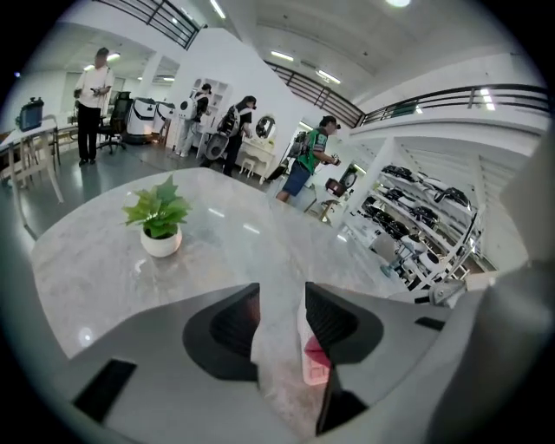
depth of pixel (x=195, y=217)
0.26 metres

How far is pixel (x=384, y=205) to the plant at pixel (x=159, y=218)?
3.03 metres

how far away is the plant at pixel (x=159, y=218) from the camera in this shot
0.13 metres

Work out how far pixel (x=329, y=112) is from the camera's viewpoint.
3.63 metres

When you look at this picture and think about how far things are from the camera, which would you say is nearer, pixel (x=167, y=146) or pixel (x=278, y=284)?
Pixel (x=278, y=284)

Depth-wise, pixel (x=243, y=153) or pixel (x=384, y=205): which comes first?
Pixel (x=384, y=205)

